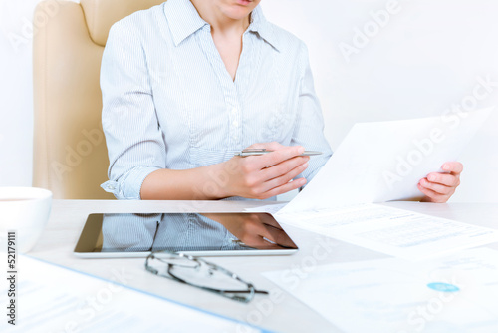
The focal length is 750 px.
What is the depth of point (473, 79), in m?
1.63
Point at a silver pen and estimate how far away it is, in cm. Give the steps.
Position in the image: (266, 152)
Edge pixels: (235, 153), (321, 153)
Size in the image = 321 - 235 = 86 px
Real size ≈ 11.7 cm
Distance from the camera = focal length × real size / size in the image = 750 × 11.7 / 86 = 102.0 cm
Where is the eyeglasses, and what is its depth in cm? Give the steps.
Position in the image: (200, 275)
Edge pixels: (147, 257), (267, 294)
Size in the image = √((267 - 147)² + (294 - 257)²) = 126 px
Real size ≈ 12.4 cm
Distance from the camera = focal length × real size / size in the image = 750 × 12.4 / 126 = 73.8 cm
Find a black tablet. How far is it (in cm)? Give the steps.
Position in the image: (183, 234)
Edge pixels: (80, 236), (287, 236)
Size in the image = 287 - 80 = 207 px
Real size ≈ 23.7 cm
Distance from the camera = focal length × real size / size in the image = 750 × 23.7 / 207 = 85.9 cm
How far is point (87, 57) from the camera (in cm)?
137.4
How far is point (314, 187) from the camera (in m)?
0.98
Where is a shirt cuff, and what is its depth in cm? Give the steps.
Position in the image: (128, 183)
Edge pixels: (108, 192), (158, 167)
Size in the image = √((158 - 108)² + (192 - 167)²) = 56 px
Real size ≈ 9.0 cm
Distance from the camera = focal length × real size / size in the image = 750 × 9.0 / 56 = 120.5 cm
